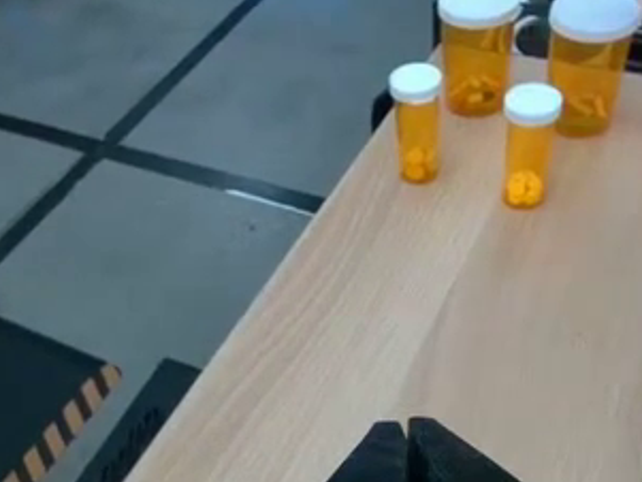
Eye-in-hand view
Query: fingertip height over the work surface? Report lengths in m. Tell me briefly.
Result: To bring its tips level with the work surface, the hand must descend 0.161 m.
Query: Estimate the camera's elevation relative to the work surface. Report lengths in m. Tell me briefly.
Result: The lens's height over the work surface is 0.259 m.
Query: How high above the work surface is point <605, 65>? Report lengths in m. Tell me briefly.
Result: Point <605, 65> is 0.046 m above the work surface.
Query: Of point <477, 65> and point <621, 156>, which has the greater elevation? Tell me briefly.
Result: Of point <477, 65> and point <621, 156>, point <477, 65> is higher.
